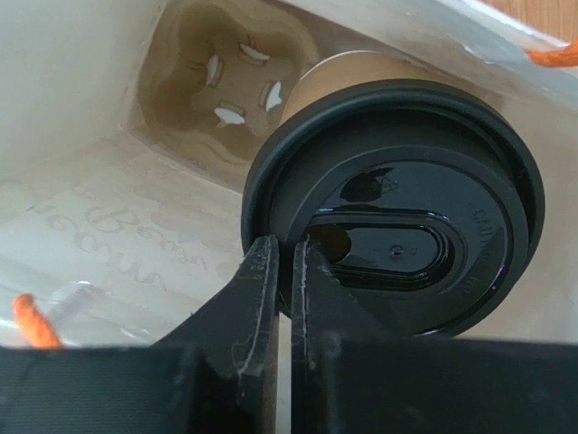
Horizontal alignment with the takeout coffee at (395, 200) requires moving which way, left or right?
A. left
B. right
B. right

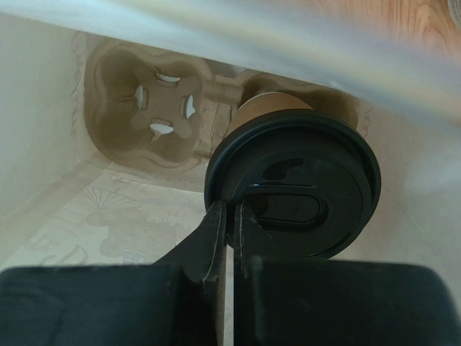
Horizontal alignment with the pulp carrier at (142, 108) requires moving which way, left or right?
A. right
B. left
B. left

